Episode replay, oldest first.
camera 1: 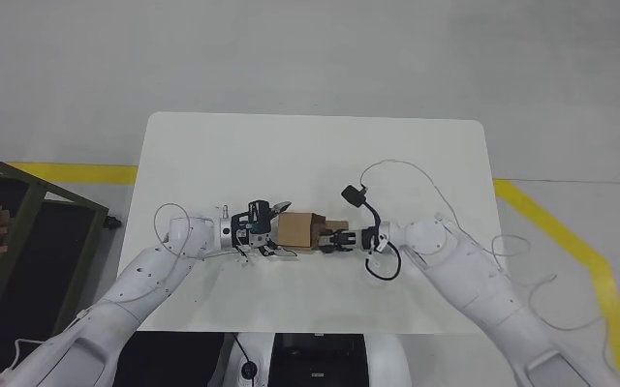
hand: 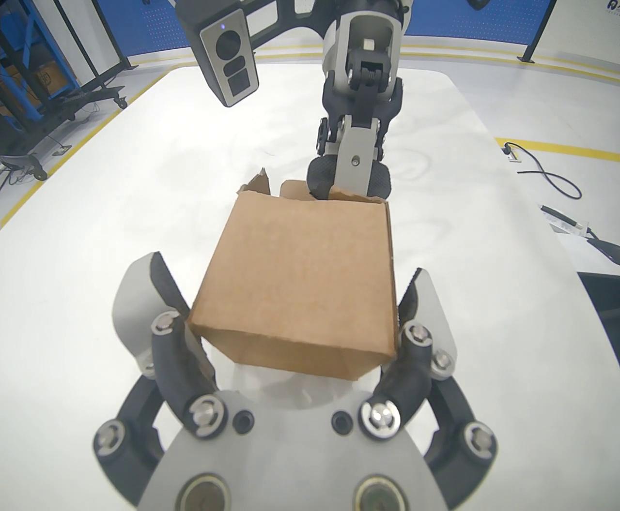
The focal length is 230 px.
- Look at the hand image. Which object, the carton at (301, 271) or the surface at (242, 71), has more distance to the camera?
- the surface at (242, 71)
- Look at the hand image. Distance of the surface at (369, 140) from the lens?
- 139 mm
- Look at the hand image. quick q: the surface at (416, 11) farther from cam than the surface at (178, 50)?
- no
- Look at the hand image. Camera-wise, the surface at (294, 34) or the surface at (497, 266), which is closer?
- the surface at (497, 266)
